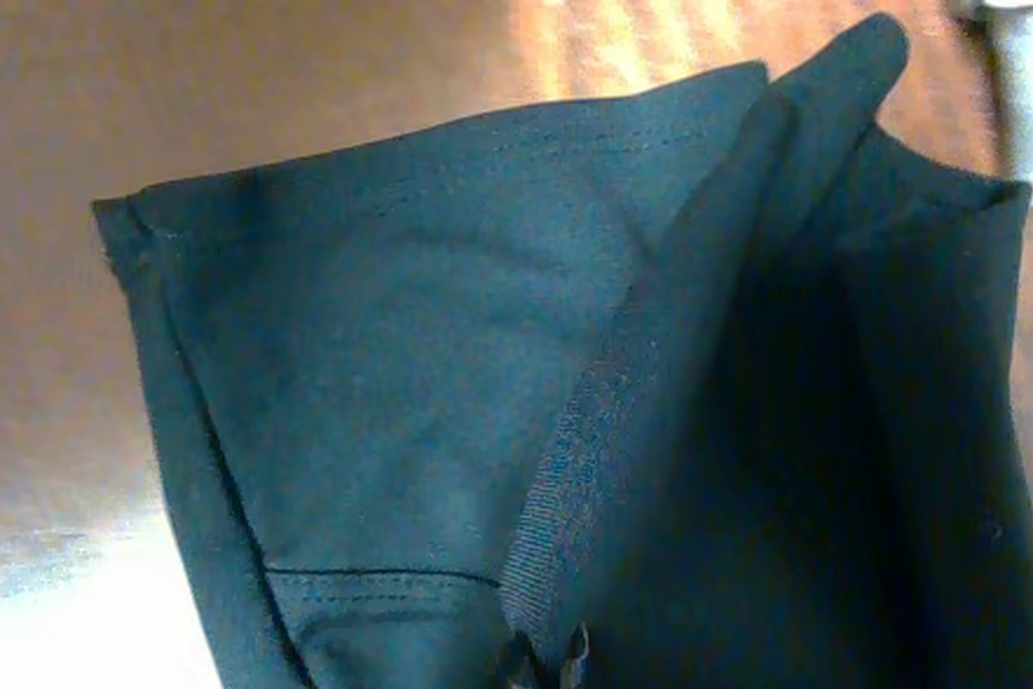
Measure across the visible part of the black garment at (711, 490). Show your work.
Real size: about 16.2 cm
Edge pixels: (201, 611), (1008, 421)
Apparent size = sqrt((1008 - 201)^2 + (611 - 421)^2) = 829 px
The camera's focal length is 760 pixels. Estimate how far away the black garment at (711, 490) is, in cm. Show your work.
Depth = focal length * real size / apparent size = 760 * 16.2 / 829 = 14.9 cm
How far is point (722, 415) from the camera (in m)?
0.15
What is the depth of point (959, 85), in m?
0.17
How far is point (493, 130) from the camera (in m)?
0.14
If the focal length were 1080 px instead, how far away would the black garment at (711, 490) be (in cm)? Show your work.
Depth = focal length * real size / apparent size = 1080 * 16.2 / 829 = 21.1 cm
